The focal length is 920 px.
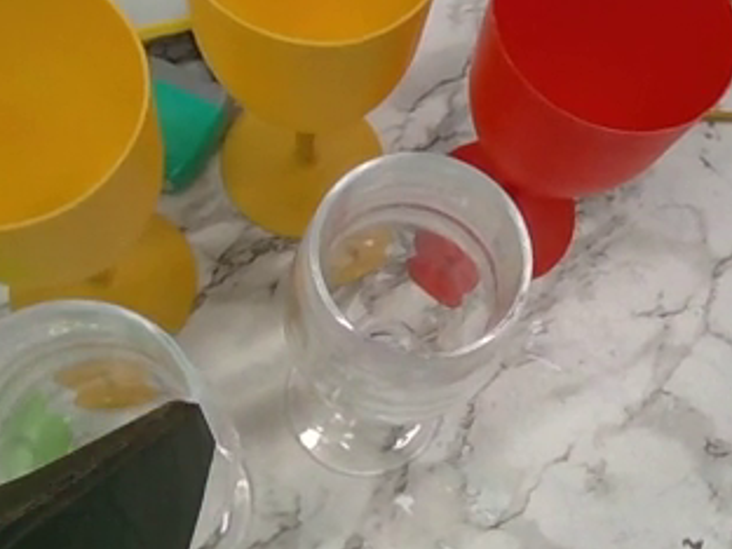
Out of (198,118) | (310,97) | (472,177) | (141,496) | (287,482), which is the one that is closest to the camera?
(141,496)

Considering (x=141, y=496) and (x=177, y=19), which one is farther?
(x=177, y=19)

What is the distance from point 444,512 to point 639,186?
19.1 centimetres

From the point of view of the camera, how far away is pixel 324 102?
12.39 inches

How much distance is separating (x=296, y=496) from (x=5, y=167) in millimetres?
168

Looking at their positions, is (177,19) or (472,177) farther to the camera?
(177,19)

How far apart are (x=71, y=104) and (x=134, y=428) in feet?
0.695

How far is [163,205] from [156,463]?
30.9cm

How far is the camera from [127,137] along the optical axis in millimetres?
322

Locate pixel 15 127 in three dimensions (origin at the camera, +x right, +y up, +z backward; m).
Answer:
(-0.114, 0.048, -0.329)

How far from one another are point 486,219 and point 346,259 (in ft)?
0.147

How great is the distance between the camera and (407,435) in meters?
0.404

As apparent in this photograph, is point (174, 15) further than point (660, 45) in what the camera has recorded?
Yes

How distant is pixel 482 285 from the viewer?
0.282 meters

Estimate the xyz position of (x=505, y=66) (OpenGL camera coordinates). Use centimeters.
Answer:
(4.3, 6.3, -27.8)

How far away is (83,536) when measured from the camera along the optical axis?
0.369ft

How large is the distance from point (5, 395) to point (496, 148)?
0.571ft

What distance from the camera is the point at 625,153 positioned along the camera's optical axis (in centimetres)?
29.0

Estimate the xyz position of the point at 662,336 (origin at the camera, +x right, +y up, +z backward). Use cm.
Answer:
(14.3, -3.0, -42.9)

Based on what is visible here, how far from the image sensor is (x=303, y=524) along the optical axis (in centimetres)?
38.8

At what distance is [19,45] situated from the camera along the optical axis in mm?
302

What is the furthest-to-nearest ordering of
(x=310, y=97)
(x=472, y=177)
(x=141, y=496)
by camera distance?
(x=310, y=97) > (x=472, y=177) > (x=141, y=496)

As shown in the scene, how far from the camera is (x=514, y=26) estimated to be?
333mm
